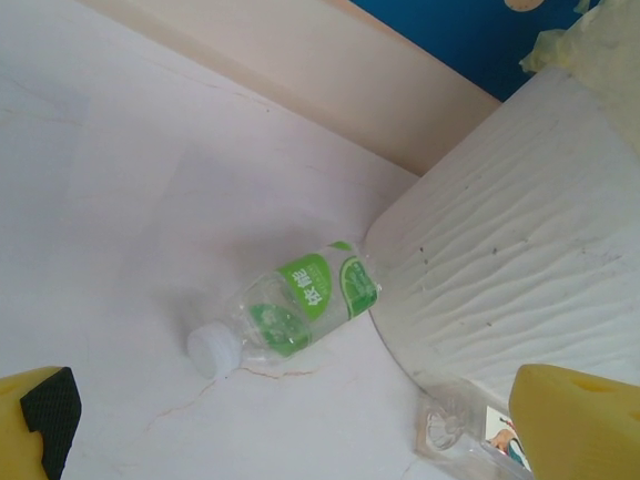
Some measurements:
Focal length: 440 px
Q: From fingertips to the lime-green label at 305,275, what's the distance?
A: roughly 20.4 cm
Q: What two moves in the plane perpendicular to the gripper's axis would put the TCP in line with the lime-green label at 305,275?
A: 1.1 cm right; 8.8 cm down
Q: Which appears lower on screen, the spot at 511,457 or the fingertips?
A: the spot at 511,457
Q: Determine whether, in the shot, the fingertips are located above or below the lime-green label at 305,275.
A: below
